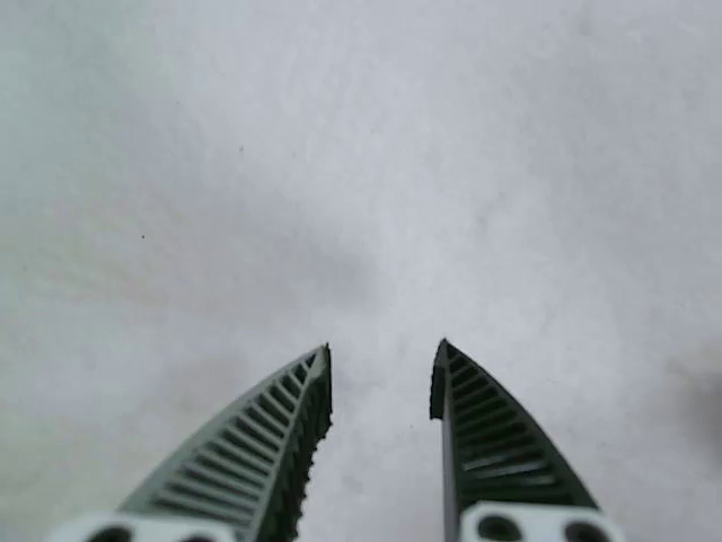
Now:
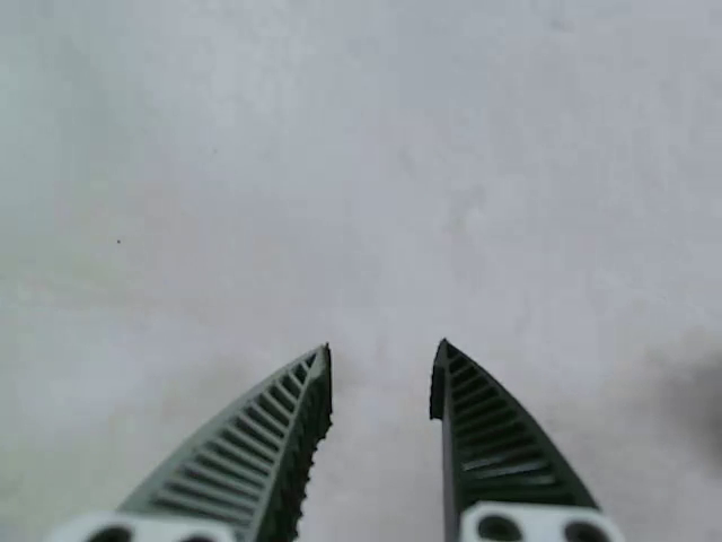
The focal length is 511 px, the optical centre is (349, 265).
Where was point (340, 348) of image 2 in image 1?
[342, 348]
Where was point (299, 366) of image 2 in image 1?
on the gripper
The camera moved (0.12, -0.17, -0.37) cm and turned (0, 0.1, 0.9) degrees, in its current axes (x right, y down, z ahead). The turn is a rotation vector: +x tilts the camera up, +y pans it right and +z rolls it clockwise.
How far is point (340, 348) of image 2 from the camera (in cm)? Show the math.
In image 1: (342, 348)
Lens distortion: small
Corrected for the turn = (342, 348) rotated by (0, -0.1, -0.9) degrees = (342, 348)
Shift in x = 342 − 340 = 2 px, too small to triangulate
Estimated depth ≈ 14.3 cm
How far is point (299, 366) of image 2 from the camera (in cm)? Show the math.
In image 1: it moves with the camera, so can't triangulate
Estimated depth ≈ 11.5 cm
